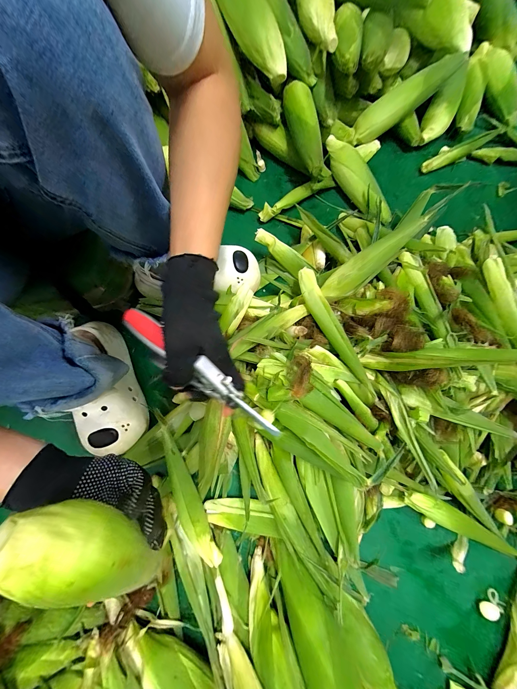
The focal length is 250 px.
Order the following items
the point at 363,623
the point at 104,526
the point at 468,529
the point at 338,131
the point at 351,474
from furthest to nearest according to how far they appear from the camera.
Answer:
the point at 338,131, the point at 468,529, the point at 363,623, the point at 351,474, the point at 104,526

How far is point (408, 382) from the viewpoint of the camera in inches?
14.69

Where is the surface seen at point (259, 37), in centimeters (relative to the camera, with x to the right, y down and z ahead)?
(0.1, -54.5, 43.5)

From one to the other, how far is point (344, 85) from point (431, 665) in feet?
3.591

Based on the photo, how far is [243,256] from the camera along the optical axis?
0.475 metres

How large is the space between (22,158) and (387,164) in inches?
32.40

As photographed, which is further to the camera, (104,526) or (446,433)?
(446,433)

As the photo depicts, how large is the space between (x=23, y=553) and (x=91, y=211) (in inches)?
10.38

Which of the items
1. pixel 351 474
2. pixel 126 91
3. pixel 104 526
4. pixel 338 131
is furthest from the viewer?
pixel 338 131

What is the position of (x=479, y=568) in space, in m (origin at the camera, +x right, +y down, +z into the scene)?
(0.389, 0.395, 0.433)

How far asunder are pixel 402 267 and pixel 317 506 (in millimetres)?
439

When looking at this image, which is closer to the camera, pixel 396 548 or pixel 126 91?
pixel 126 91

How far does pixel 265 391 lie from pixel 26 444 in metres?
0.277

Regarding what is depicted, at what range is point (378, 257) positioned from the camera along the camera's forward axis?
0.409 m

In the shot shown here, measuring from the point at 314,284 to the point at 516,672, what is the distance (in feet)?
2.256

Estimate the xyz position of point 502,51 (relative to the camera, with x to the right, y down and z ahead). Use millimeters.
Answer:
(646, -776, 650)

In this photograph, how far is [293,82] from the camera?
51.6 cm

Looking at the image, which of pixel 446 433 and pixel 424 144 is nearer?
pixel 446 433

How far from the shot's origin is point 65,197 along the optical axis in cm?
19.8

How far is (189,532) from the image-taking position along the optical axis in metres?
0.377

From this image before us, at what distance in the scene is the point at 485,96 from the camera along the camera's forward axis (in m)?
0.587

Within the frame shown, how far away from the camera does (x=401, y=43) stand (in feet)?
1.749

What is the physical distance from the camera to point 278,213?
567 mm
